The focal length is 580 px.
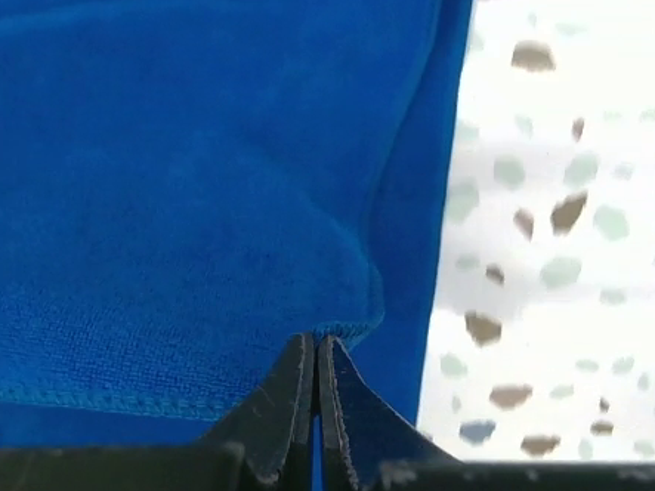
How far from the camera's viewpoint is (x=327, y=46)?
29.4cm

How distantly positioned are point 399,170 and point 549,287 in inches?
3.65

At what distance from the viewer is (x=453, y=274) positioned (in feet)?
0.955

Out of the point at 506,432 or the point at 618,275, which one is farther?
the point at 506,432

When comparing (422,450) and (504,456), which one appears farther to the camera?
(504,456)

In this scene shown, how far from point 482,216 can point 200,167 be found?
0.486ft

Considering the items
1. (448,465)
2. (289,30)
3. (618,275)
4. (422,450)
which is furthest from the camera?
(289,30)

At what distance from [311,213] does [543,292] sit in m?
0.121

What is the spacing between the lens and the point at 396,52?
285 mm

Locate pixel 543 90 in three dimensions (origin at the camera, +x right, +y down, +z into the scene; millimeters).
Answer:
(98, -70, 269)

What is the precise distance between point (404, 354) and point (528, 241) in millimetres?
84

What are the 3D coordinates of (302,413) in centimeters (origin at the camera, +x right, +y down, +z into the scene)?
(-0.4, 2.7, 9.2)

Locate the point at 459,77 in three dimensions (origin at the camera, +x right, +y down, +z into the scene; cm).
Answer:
(6.1, -7.8, 27.5)

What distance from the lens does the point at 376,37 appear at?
0.286 meters

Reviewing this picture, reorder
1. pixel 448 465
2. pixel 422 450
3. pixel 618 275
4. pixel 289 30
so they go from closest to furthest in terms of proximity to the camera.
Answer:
pixel 448 465 → pixel 422 450 → pixel 618 275 → pixel 289 30

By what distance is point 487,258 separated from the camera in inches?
11.27

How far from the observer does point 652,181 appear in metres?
0.265

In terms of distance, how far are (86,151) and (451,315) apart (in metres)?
0.215

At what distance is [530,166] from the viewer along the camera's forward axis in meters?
0.275

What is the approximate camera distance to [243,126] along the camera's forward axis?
0.311m

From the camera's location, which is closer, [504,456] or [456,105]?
[456,105]

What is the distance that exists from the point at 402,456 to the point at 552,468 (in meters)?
0.046

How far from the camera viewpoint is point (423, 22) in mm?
277
